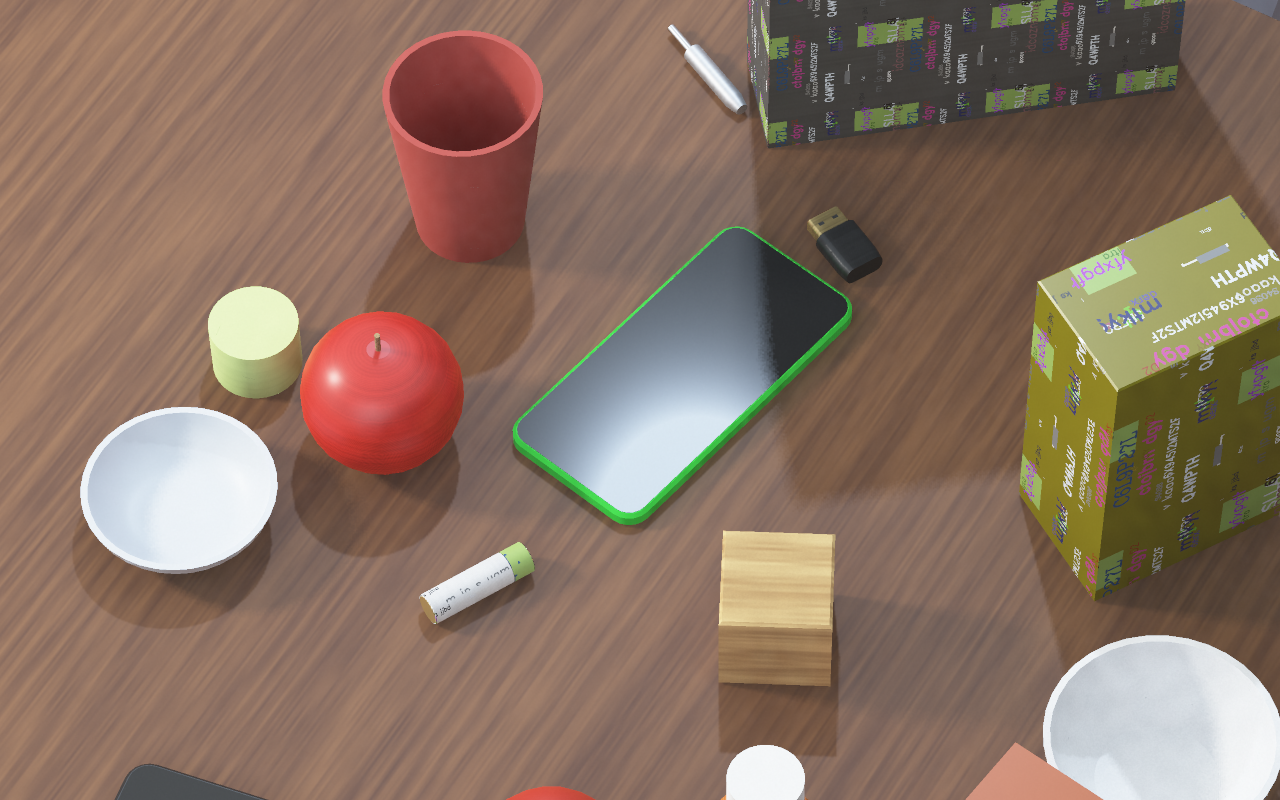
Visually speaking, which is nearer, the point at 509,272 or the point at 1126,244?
the point at 1126,244

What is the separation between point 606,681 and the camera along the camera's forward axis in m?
2.238

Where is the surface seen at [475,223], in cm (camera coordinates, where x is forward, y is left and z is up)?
(233.6, 7.3, 7.8)

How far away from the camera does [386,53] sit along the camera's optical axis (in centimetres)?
243.6

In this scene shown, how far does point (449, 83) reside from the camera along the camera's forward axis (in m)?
2.344

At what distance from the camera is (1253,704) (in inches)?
86.35

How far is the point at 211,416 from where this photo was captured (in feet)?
7.519

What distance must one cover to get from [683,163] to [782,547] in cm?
24.9

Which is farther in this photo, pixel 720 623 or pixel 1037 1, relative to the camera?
pixel 1037 1

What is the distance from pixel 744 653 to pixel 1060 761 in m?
0.141

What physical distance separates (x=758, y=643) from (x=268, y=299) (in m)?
0.281

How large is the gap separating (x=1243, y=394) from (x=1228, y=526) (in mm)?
101

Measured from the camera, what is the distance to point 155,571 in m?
2.251

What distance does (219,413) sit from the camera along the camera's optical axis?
2.293 meters

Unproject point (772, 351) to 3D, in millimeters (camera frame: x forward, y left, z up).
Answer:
(2326, -59, 21)

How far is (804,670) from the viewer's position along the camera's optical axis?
2.225 metres
